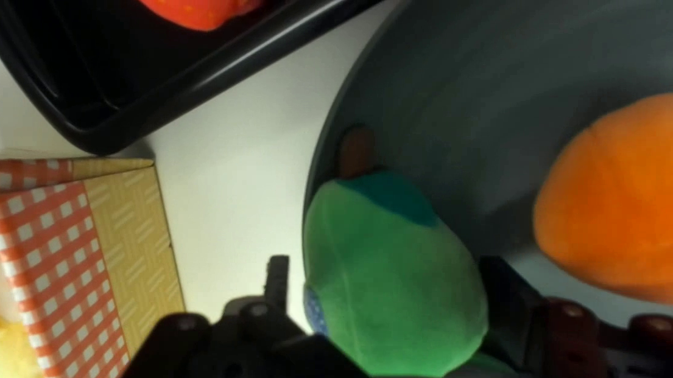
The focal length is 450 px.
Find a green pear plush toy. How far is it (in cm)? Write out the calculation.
Position in the image: (393, 274)
Edges: (314, 195), (455, 369)
Size in pixels = sqrt((455 - 314)^2 + (369 - 195)^2) = 224 px
Actual size: about 7.1 cm
Distance from the camera = focal length * actual size / size in pixels = 450 * 7.1 / 224 = 14.3 cm
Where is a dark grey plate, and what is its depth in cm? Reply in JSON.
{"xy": [453, 79], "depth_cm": 13.8}
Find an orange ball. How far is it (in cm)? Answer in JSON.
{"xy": [624, 200], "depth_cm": 10.7}
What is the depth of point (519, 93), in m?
0.140
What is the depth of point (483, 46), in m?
0.130
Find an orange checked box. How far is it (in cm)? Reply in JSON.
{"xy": [58, 291], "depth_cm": 17.9}
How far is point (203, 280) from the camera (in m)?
0.268
